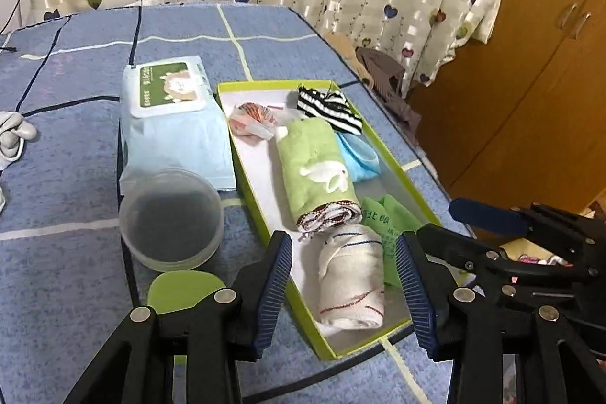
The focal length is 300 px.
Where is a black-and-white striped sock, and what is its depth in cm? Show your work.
Pixel: (326, 108)
Edge pixels: (298, 93), (362, 121)
Size in the image = √((362 - 298)² + (121 - 93)²) = 70 px
Real size ≈ 7.8 cm
Distance = focal length · real size / size in the image = 300 · 7.8 / 70 = 33.4 cm
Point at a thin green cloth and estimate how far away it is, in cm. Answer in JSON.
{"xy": [387, 220], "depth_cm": 25.1}
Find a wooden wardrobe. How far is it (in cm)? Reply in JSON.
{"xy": [557, 34], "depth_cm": 65.7}
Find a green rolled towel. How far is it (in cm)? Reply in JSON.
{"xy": [314, 169], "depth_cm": 24.7}
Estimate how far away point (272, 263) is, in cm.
9.3
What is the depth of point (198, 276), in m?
0.14
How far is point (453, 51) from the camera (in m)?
0.96
